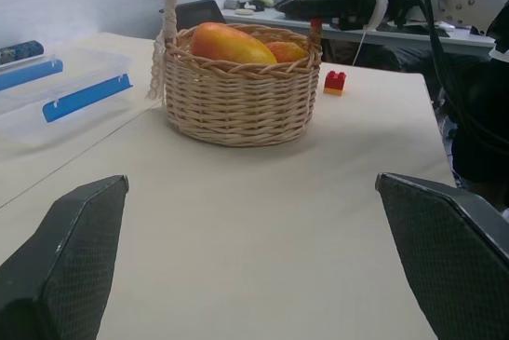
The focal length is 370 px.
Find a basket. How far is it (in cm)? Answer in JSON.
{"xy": [224, 102], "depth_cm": 39.4}
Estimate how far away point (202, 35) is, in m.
0.437
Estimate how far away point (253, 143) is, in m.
0.417
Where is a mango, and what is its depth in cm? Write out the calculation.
Location: (216, 41)
Edges: (192, 38), (268, 48)
Apparent span = sqrt((268 - 192)^2 + (48 - 38)^2) = 77 px
Physical span ≈ 9.3 cm
Depth = focal length * physical span / apparent span = 370 * 9.3 / 77 = 44.7 cm
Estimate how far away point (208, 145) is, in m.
0.422
